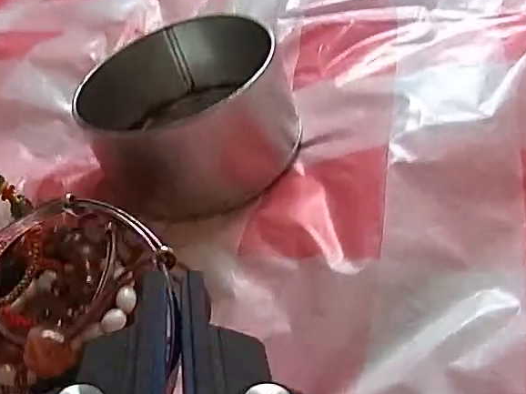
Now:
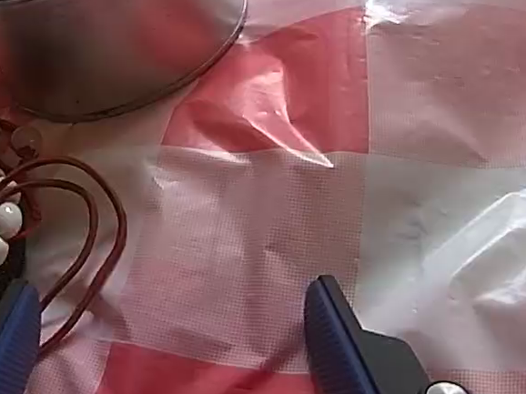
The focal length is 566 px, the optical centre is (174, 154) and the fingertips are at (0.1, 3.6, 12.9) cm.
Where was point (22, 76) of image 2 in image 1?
[129, 185]
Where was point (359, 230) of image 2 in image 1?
[371, 314]
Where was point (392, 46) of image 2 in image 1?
[407, 179]
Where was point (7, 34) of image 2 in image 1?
[119, 153]
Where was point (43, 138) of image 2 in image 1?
[147, 236]
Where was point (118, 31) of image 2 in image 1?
[208, 160]
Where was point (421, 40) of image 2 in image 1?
[429, 174]
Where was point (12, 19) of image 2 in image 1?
[125, 144]
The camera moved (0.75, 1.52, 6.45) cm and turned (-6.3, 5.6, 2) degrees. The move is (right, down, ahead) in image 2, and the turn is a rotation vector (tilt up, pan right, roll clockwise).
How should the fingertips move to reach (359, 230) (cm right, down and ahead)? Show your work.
Match in image 1: (371, 314)
Lens distortion: too large to triangulate
Depth: about 13.0 cm
Right of the camera: about 4.4 cm
Down from the camera: about 1.8 cm
Offset = (right, down, depth) - fingertips = (4.4, 1.8, 13.0) - (0.1, 3.6, 12.9) = (4.3, -1.8, 0.1) cm
Would the fingertips close on that exact spot? maybe
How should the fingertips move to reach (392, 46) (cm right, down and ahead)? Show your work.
Match in image 1: (407, 179)
Lens distortion: too large to triangulate
Depth: about 15.7 cm
Right of the camera: about 6.5 cm
Down from the camera: about -3.2 cm
Offset = (right, down, depth) - fingertips = (6.5, -3.2, 15.7) - (0.1, 3.6, 12.9) = (6.4, -6.8, 2.8) cm
Would the fingertips close on that exact spot? no
